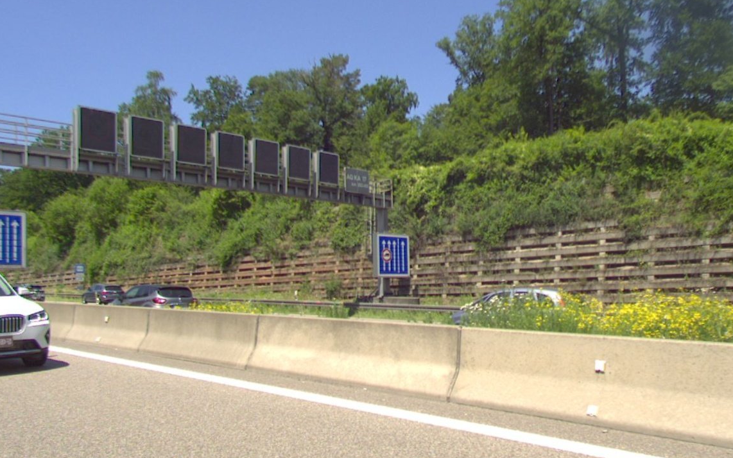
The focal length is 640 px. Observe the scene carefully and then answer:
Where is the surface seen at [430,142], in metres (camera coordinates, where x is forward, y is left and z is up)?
(69.16, -7.00, 9.04)

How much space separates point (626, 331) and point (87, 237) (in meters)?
77.8

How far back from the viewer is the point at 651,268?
28056mm

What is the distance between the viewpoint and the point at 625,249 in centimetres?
2916

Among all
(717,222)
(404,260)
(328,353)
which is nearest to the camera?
(328,353)

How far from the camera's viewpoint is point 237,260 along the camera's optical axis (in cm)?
5228

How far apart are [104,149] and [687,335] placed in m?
23.8

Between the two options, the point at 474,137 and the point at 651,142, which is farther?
the point at 474,137

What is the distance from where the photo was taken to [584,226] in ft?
101

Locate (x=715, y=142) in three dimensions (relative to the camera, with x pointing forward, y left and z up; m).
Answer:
(27.85, -15.75, 3.82)

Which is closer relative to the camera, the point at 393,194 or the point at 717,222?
the point at 717,222

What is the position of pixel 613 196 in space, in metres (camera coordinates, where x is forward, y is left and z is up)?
(30.44, -12.09, 1.54)

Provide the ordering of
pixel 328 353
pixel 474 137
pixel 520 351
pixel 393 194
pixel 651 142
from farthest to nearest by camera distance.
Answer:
1. pixel 474 137
2. pixel 393 194
3. pixel 651 142
4. pixel 328 353
5. pixel 520 351

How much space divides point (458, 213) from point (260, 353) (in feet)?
93.9

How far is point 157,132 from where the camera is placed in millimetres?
27286

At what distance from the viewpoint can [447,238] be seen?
37.0m

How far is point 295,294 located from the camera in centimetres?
3965

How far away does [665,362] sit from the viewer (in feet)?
17.8

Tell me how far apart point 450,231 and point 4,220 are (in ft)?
73.2

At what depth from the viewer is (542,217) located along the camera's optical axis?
32.6 meters

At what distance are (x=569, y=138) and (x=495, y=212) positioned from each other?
543 cm

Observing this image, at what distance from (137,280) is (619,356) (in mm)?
63387

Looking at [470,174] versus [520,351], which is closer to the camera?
[520,351]
